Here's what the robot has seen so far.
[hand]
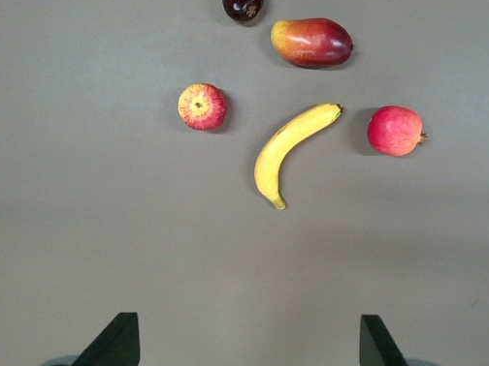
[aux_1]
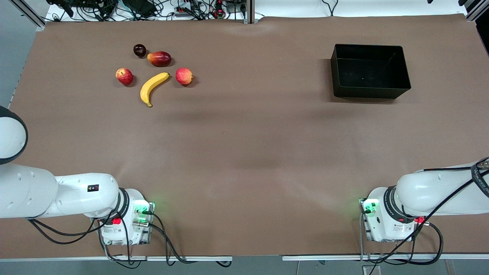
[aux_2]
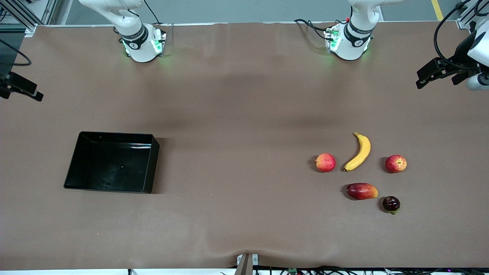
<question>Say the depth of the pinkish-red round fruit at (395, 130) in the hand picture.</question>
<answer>approximately 20.7 inches</answer>
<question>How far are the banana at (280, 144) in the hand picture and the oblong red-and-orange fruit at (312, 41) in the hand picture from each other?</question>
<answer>approximately 6.2 inches</answer>
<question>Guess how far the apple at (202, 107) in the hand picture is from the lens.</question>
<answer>approximately 22.2 inches</answer>
